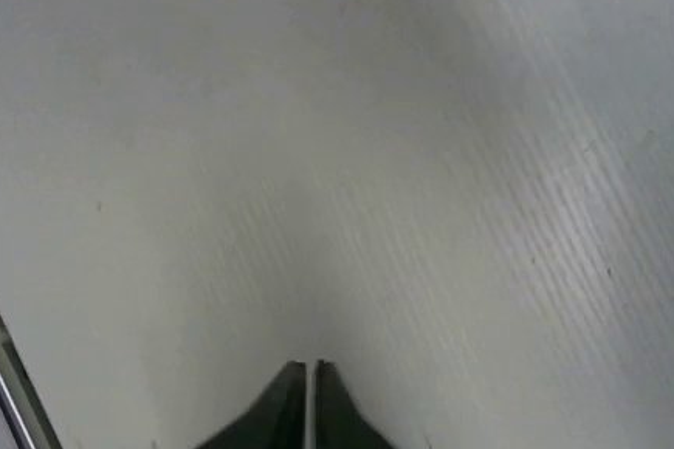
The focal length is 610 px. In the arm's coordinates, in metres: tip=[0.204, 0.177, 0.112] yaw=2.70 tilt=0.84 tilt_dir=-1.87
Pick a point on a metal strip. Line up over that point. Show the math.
Metal strip: at (20, 404)
Going straight down, the gripper lands at: (360, 335)
Offset right in the image ≈ -0.157 m
Offset up in the image ≈ -0.037 m
Image right, in the arm's axes = (cos(yaw), sin(yaw)) = (cos(2.70), sin(2.70)) = (-0.904, 0.427)
Image up, in the arm's axes = (-sin(yaw), cos(yaw)) = (-0.427, -0.904)
Move = offset right · image right + offset up · image up = -0.157 · (-0.904, 0.427) + (-0.037) · (-0.427, -0.904) = (0.158, -0.034) m
Target = tip + move = (0.204, 0.177) + (0.158, -0.034) = (0.362, 0.143) m
Length of the move = √(0.158² + (-0.034)²) = 0.162 m
Lined up already (within 0.02 m)? 0.162 ≥ 0.02, so no
